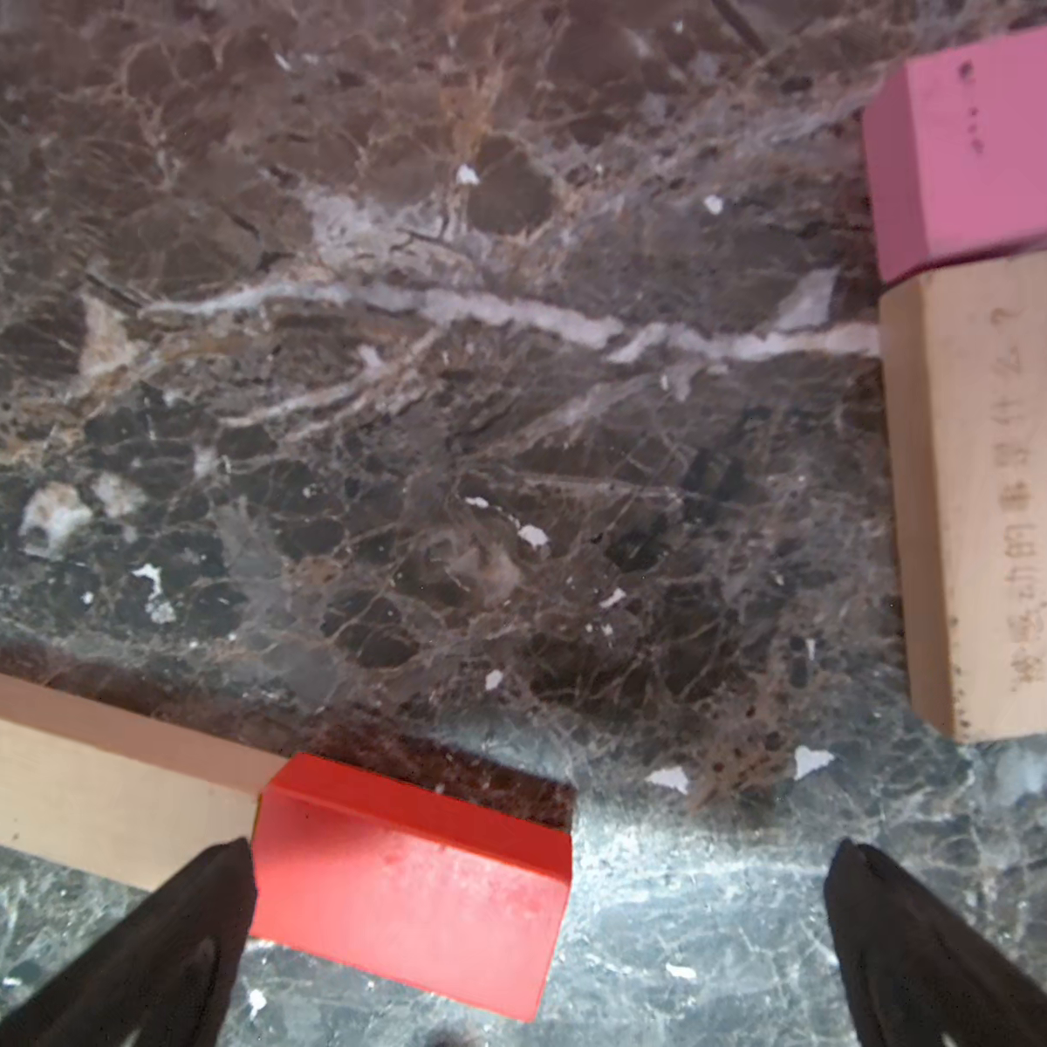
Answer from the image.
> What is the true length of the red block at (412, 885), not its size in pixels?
57 millimetres
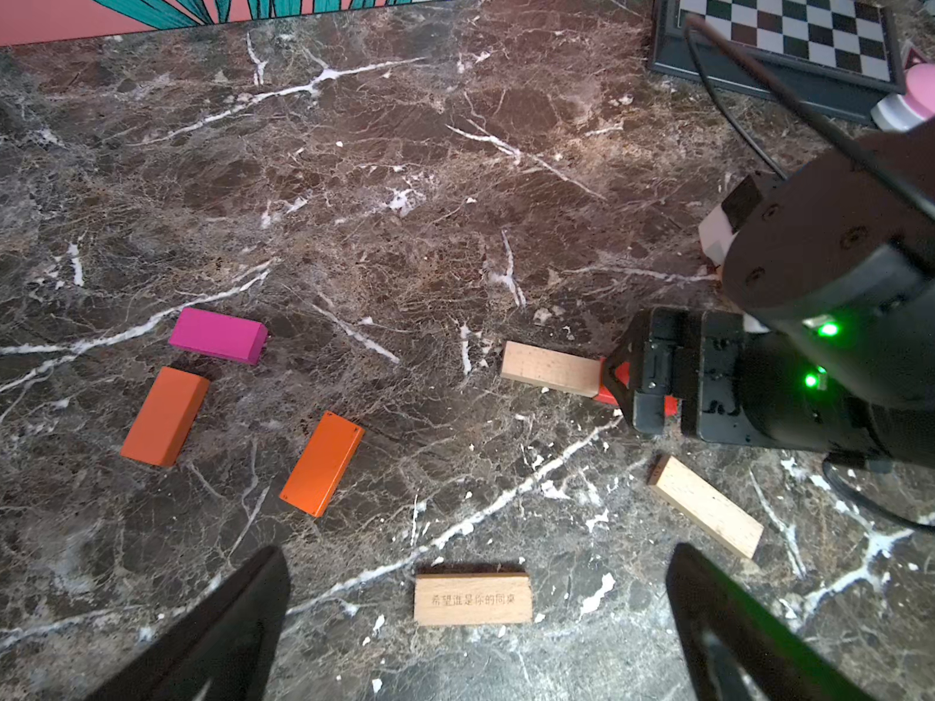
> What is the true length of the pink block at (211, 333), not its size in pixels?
64 millimetres
